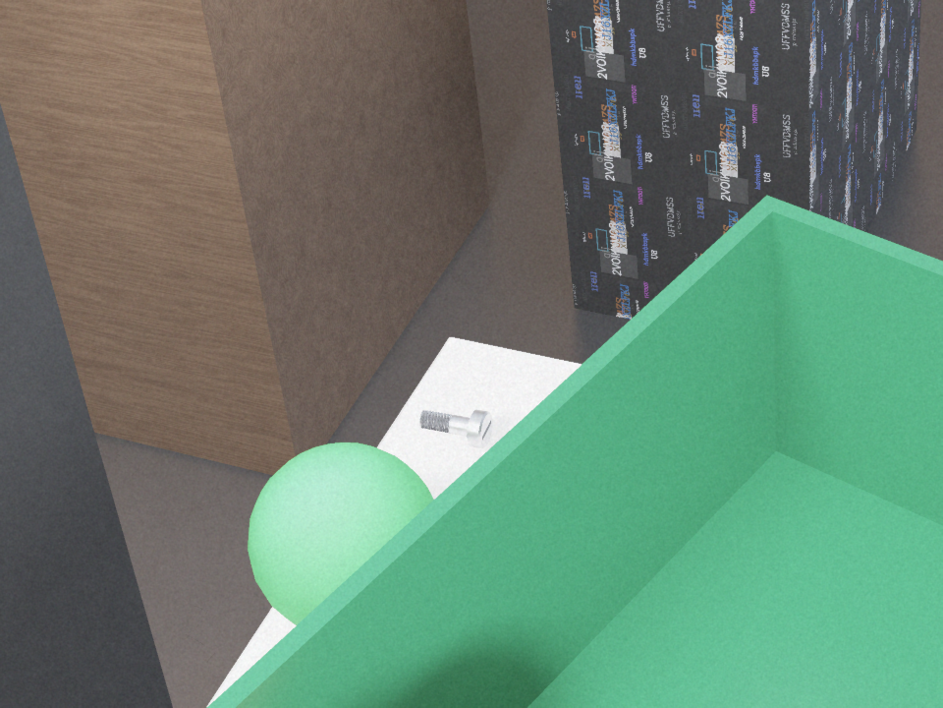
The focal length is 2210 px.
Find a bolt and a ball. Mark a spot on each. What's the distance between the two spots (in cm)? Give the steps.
Bolt: at (461, 425), depth ≈ 88.1 cm
Ball: at (327, 521), depth ≈ 76.8 cm
Gap in the image plane ≈ 5.5 cm
Depth gap = 88.1 - 76.8 = 11.3 cm
Distance = √(gap in the image plane² + depth gap²) = √(5.5² + 11.3²) = 12.6 cm
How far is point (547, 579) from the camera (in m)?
0.754
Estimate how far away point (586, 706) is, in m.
0.774
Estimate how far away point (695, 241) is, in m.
2.261
